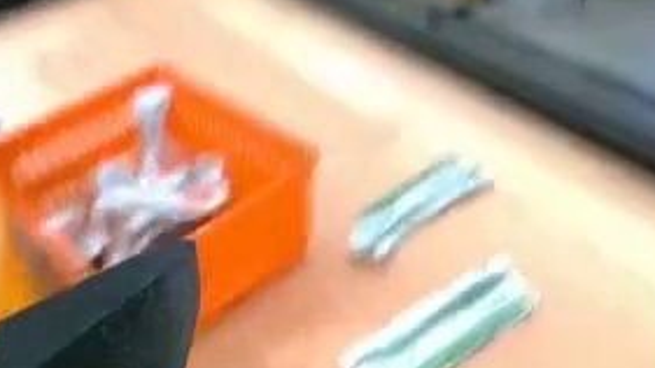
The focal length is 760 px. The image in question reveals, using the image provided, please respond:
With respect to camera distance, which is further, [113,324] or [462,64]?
[462,64]

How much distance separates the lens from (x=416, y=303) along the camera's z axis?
1.117 feet

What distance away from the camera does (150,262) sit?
96 millimetres

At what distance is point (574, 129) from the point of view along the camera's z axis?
1.389ft

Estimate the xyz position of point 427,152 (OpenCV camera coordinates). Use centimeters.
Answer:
(5.9, -1.9, 43.3)

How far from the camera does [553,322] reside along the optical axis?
12.34 inches

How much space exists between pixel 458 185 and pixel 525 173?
37 millimetres

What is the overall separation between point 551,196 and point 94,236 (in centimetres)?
23.3

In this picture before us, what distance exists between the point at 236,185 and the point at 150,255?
302 mm

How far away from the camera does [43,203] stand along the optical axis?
1.342 ft

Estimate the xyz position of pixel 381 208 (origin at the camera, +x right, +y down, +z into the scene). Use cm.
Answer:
(2.9, 1.2, 39.6)

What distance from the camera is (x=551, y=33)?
78.23 inches

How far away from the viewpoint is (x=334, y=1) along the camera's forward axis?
0.601 m

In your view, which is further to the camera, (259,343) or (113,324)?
(259,343)

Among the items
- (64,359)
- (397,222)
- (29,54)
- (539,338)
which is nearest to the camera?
(64,359)

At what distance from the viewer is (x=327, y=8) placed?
2.012 feet

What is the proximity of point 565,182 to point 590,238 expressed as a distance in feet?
0.153

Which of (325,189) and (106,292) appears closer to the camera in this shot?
(106,292)

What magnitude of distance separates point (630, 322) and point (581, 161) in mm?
120

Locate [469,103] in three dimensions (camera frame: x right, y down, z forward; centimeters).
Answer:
(9.1, -5.1, 46.8)

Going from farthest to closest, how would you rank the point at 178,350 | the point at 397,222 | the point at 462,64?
the point at 462,64 → the point at 397,222 → the point at 178,350

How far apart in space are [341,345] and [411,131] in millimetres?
169

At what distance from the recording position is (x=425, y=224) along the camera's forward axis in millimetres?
382
